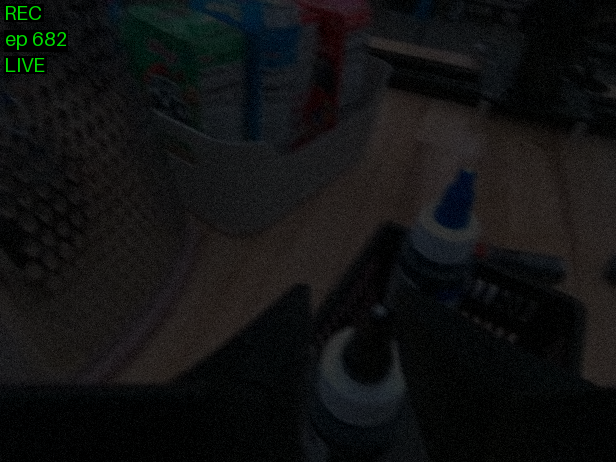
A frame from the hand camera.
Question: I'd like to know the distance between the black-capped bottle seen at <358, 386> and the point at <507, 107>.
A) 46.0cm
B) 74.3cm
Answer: A) 46.0cm

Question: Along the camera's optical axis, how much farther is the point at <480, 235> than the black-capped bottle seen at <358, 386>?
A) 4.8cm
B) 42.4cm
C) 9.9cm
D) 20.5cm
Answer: D) 20.5cm

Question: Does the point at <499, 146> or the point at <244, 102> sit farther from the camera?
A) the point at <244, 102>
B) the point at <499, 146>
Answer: B) the point at <499, 146>

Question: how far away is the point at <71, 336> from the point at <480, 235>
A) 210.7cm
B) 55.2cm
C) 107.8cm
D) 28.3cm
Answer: D) 28.3cm

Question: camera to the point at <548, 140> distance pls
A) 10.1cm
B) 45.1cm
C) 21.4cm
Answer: B) 45.1cm

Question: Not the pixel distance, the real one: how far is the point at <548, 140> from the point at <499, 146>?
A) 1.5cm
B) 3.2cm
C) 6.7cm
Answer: C) 6.7cm

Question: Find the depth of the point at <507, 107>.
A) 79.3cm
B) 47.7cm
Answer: B) 47.7cm

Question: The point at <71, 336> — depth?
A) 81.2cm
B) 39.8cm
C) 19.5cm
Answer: C) 19.5cm

